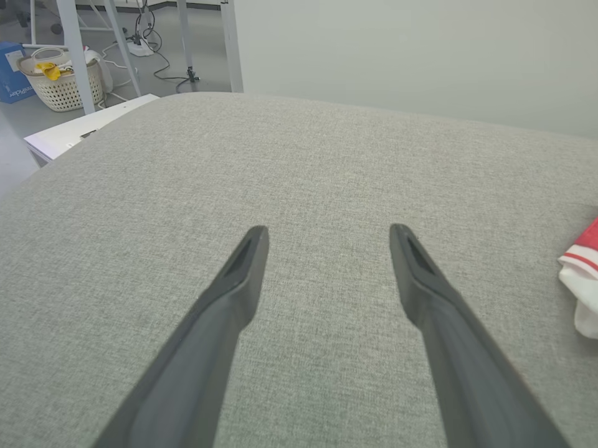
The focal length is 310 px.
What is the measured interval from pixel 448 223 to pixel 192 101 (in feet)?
1.05

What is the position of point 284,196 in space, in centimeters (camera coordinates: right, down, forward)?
(-1.0, -2.1, 23.0)

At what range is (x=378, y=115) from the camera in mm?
353

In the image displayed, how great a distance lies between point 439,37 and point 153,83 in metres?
1.15

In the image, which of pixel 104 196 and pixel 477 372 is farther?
pixel 104 196

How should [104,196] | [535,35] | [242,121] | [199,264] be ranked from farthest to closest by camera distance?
[535,35]
[242,121]
[104,196]
[199,264]

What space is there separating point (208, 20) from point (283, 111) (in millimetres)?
2296

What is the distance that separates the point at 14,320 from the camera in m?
0.16

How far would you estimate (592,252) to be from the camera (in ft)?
0.56

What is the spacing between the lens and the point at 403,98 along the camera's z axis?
1.841 feet

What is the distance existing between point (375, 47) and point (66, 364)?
1.912 feet

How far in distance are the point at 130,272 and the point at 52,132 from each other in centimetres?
65.6

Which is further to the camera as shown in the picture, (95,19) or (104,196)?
(95,19)

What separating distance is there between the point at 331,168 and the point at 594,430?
22.0cm

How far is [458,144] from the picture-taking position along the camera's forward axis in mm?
294

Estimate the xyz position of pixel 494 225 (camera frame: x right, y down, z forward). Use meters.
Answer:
(0.139, 0.001, 0.207)

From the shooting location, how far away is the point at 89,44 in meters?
1.62

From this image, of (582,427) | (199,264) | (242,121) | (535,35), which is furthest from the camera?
(535,35)

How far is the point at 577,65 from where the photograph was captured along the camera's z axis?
17.48 inches

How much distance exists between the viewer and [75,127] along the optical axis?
2.170ft

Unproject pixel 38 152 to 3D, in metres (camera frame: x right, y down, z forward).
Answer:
(-0.514, -0.141, 0.608)

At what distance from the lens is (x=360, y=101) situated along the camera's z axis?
1.931 ft

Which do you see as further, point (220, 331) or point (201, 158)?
point (201, 158)
